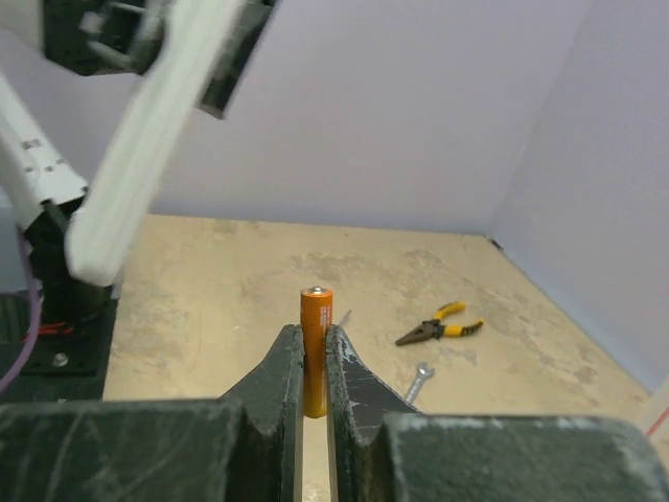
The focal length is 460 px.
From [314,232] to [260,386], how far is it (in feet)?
2.432

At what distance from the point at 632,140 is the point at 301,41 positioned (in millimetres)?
543

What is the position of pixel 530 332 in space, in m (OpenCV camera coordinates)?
(0.304, 0.126, 0.708)

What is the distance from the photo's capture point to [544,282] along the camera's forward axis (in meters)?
0.857

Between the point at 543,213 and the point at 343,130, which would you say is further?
the point at 543,213

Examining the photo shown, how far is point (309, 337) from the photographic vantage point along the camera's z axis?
0.431ft

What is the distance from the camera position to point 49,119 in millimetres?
669

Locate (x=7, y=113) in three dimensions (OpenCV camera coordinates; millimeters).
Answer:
(-320, -135, 434)

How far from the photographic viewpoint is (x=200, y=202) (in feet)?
2.639

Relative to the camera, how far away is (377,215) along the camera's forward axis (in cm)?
92.4

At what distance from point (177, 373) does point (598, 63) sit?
2.716 ft

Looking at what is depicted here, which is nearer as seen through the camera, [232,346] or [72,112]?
[232,346]

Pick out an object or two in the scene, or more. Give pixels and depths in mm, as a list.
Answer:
- small orange battery (315, 346): 119 mm

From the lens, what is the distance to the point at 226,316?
58.2 cm

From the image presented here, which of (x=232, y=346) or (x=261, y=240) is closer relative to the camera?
(x=232, y=346)

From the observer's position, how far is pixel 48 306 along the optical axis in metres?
0.479

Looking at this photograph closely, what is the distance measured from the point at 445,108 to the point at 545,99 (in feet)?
0.695

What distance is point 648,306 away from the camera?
2.238ft
